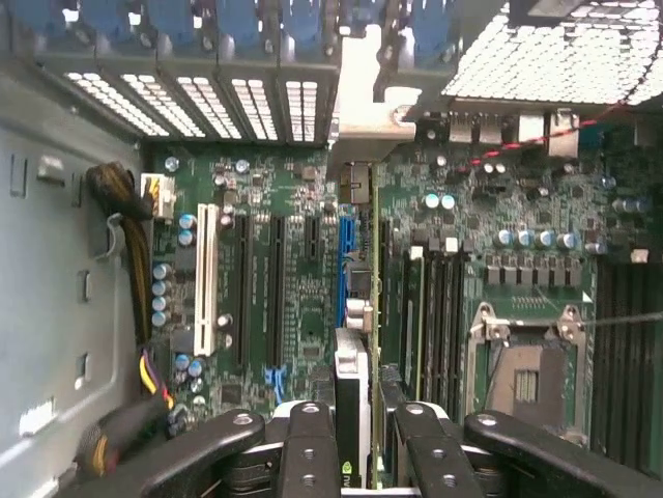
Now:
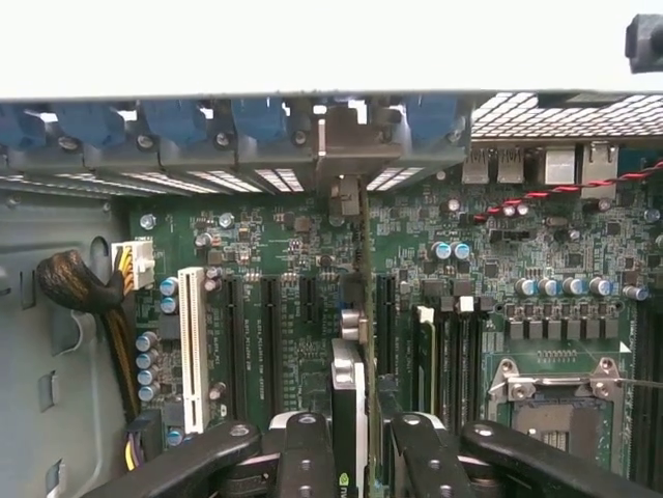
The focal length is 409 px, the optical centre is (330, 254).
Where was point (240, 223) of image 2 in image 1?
[254, 170]
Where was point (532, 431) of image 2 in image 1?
[507, 369]
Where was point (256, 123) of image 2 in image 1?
[299, 23]
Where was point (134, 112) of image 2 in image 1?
[202, 18]
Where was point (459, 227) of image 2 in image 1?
[446, 184]
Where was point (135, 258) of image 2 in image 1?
[161, 189]
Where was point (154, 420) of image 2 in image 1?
[165, 344]
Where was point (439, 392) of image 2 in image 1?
[425, 331]
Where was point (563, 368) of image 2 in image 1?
[533, 313]
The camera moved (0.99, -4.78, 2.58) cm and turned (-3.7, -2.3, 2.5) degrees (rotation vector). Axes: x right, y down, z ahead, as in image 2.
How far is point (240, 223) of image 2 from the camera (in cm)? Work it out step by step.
Match in image 1: (254, 170)
Lens distortion: small
Corrected for the turn = (254, 170) rotated by (3.7, 2.3, -2.5) degrees = (266, 146)
Shift in y = 146 - 223 = -77 px
Pixels from centre = 146 - 254 = -108 px
Depth = (focal length * move down - pixels from centre * move ahead) / shift = (409 * (-4.78) - (-108) * 2.58) / (-77) = (-1955.02 - (-278.64)) / (-77) = -1676.38 / (-77) = 21.8 cm
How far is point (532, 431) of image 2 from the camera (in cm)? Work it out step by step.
Match in image 1: (507, 369)
Lens distortion: small
Corrected for the turn = (507, 369) rotated by (3.7, 2.3, -2.5) degrees = (528, 335)
Shift in y = 335 - 431 = -96 px
Pixels from centre = 335 - 254 = 81 px
Depth = (focal length * move down - pixels from centre * move ahead) / shift = (409 * (-4.78) - 81 * 2.58) / (-96) = (-1955.02 - 208.98) / (-96) = -2164 / (-96) = 22.5 cm
